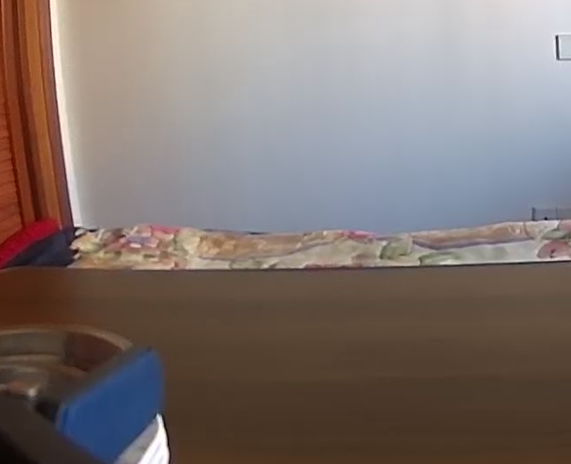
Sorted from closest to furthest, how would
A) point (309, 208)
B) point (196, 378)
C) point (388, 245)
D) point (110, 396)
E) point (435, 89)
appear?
point (110, 396), point (196, 378), point (388, 245), point (435, 89), point (309, 208)

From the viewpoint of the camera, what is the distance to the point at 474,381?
400 mm

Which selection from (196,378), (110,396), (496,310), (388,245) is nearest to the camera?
(110,396)

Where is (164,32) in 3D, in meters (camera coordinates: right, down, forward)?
(-0.467, -0.738, 2.332)

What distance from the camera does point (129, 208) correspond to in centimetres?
256.2

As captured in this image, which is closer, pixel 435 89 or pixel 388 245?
pixel 388 245

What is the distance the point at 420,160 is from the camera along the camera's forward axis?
7.316 ft

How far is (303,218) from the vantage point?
2.393 metres

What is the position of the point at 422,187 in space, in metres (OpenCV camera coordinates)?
(0.480, -0.157, 2.252)

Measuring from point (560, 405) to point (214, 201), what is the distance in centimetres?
215.8

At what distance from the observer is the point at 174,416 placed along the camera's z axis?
40.0 cm

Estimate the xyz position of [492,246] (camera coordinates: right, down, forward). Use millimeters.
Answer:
(457, 33, 1394)

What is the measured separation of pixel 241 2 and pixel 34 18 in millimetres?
811

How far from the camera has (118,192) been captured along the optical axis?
255.5 cm

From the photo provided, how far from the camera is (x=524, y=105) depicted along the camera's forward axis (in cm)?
208.7

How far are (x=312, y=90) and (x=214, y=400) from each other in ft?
6.381

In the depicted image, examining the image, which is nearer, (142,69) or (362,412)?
(362,412)

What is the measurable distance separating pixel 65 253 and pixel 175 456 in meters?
1.212

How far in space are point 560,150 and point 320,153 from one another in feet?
2.793

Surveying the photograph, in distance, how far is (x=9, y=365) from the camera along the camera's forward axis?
1.006ft

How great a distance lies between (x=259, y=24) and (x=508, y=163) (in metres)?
1.010

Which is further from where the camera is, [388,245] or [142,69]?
[142,69]

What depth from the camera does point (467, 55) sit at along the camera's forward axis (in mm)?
2092
